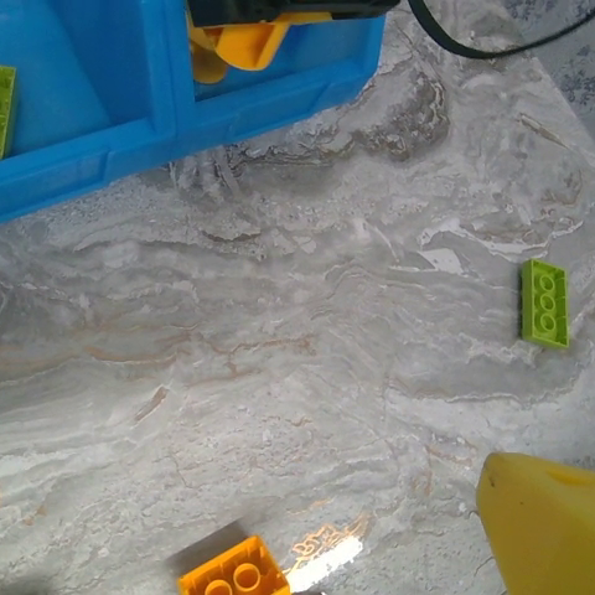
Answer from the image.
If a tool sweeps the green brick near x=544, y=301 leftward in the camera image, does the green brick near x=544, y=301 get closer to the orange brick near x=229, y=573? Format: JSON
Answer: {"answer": "yes"}
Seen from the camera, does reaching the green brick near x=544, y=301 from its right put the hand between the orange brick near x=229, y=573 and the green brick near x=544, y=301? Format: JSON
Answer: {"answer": "no"}
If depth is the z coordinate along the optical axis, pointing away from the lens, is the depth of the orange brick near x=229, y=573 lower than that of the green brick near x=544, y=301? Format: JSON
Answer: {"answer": "yes"}
